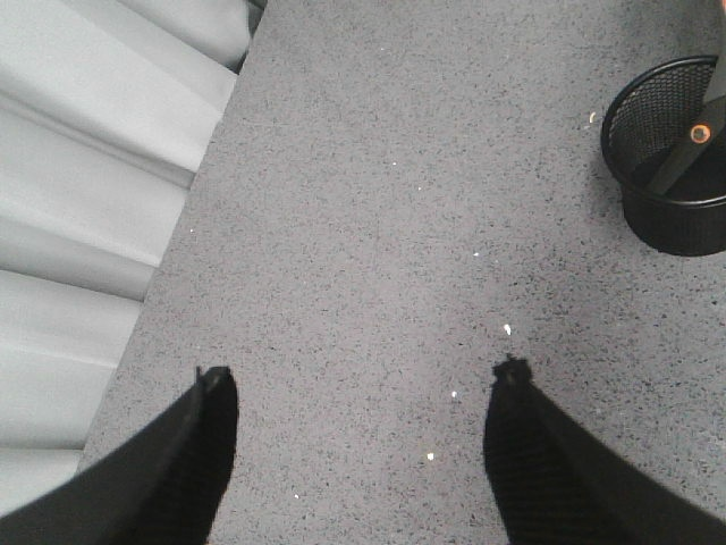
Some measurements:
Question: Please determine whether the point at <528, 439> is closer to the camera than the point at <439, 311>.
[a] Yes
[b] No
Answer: a

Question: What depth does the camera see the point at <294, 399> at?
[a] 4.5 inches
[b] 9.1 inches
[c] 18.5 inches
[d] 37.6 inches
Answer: c

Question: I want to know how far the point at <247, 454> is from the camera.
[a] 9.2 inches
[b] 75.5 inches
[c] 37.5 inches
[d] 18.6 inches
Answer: d

